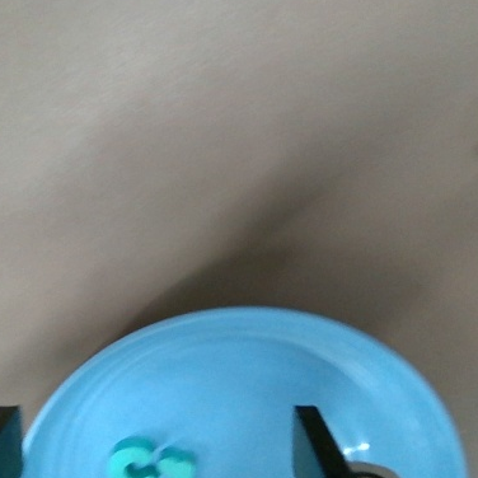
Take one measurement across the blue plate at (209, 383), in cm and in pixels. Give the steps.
Real span ≈ 17.0 cm
Edges: (36, 420), (450, 420)
Span in the image = 450 − 36 = 414 px
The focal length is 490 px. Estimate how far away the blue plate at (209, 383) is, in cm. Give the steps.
Distance from the camera = focal length × real span / span in the image = 490 × 17.0 / 414 = 20.1 cm
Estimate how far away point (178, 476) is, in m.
0.224
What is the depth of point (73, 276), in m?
0.215
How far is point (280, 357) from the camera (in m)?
0.215
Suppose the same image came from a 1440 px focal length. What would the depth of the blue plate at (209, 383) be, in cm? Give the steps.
Distance from the camera = focal length × real span / span in the image = 1440 × 17.0 / 414 = 59.1 cm
